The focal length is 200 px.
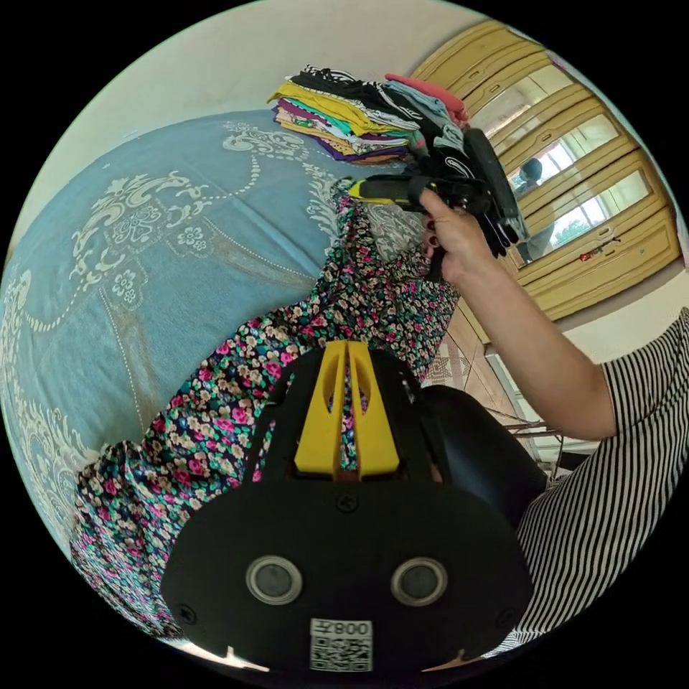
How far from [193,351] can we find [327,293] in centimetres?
21.1

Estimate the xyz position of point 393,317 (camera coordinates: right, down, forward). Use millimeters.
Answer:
(84, -61, 353)

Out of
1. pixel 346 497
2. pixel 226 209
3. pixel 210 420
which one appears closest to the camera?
pixel 346 497

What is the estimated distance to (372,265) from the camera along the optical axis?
0.370 meters

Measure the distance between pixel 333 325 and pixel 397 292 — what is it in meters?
0.172

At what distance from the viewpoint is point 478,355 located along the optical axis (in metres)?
1.737

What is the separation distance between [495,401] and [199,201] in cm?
255.7

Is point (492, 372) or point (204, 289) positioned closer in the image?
point (204, 289)

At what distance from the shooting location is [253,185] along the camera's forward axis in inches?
12.64

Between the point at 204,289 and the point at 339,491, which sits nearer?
the point at 339,491

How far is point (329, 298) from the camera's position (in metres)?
0.307

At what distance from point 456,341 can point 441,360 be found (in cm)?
31.1

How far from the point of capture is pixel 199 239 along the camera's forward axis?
0.250 m

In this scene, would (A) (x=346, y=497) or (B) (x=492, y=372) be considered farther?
(B) (x=492, y=372)

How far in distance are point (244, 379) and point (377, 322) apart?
0.715 feet

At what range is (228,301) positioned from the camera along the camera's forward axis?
25.3 centimetres

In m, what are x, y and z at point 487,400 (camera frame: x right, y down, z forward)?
(1.406, 0.490, 1.695)

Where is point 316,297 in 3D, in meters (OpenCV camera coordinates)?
(-0.044, -0.080, 0.289)

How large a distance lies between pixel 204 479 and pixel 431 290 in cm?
55.0

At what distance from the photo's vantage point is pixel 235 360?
0.736 feet

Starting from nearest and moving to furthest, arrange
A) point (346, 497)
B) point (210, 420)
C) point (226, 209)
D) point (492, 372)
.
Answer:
point (346, 497), point (210, 420), point (226, 209), point (492, 372)

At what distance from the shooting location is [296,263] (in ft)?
1.037

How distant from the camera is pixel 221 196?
0.928ft
